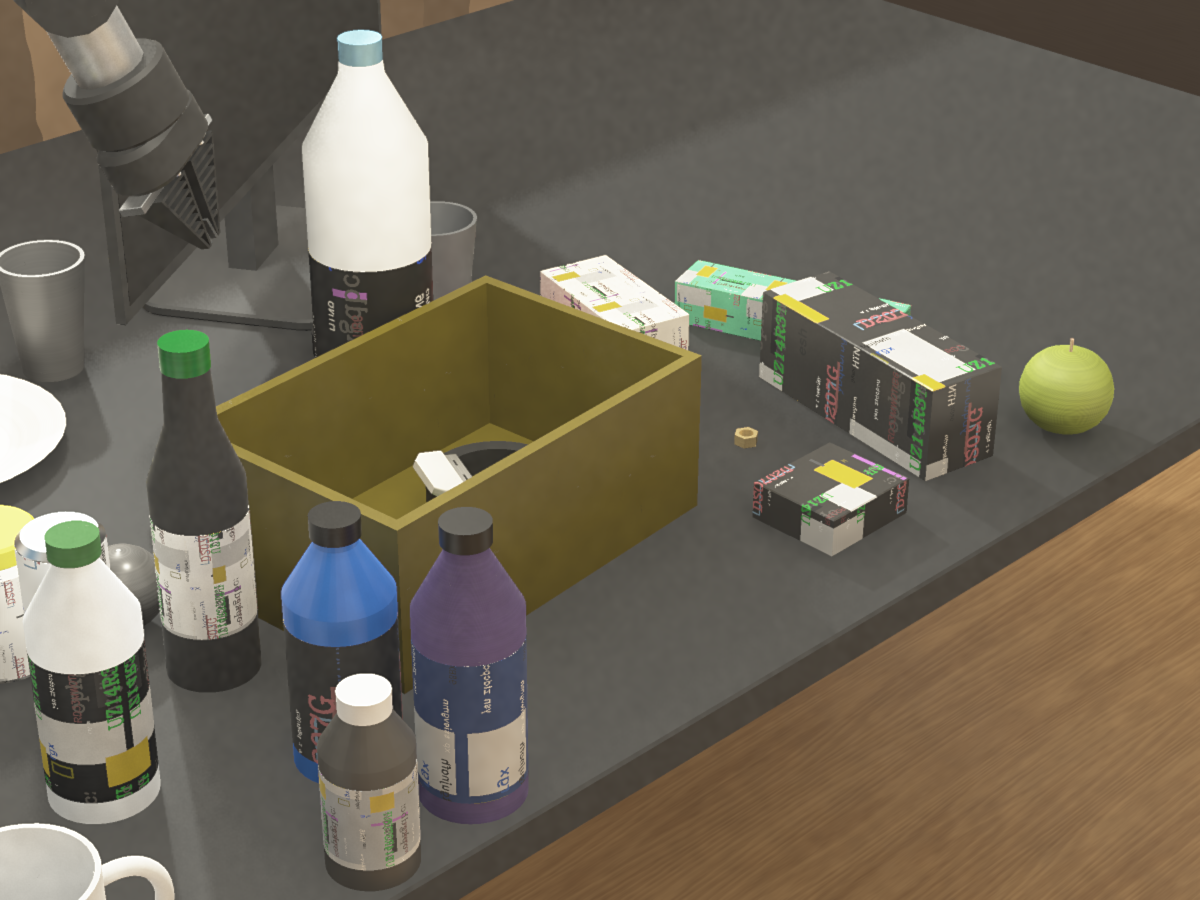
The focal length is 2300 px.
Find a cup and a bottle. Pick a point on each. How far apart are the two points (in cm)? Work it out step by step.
Cup: pixel (45, 307), depth ~ 176.1 cm
Bottle: pixel (336, 625), depth ~ 130.0 cm
Difference in the image plane ~ 34.5 cm
Depth difference = 176.1 - 130.0 = 46.1 cm
Total distance = sqrt(difference in the image plane**2 + depth difference**2) = sqrt(34.5**2 + 46.1**2) = 57.6 cm
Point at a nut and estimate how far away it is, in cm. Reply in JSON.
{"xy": [746, 437], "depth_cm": 170.9}
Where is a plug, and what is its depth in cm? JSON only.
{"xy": [440, 471], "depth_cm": 159.8}
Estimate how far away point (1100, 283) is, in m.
1.96
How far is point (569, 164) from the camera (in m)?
2.19
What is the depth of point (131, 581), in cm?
146.6
